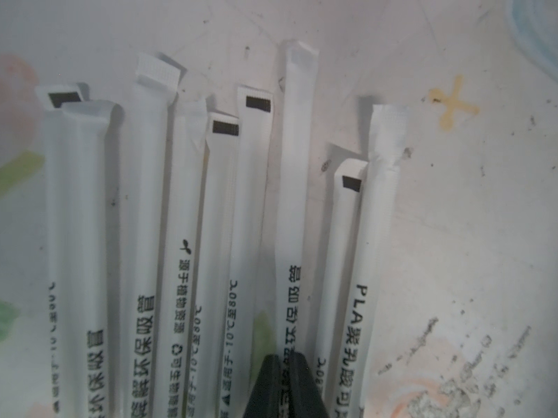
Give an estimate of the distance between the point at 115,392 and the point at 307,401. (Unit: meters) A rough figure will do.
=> 0.08m
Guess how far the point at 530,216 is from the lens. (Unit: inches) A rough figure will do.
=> 4in
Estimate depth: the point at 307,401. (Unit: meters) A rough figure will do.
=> 0.06m
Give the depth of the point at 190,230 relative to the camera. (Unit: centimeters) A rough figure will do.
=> 10cm
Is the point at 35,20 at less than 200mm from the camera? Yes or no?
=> yes
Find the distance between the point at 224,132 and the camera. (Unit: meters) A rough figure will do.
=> 0.10m
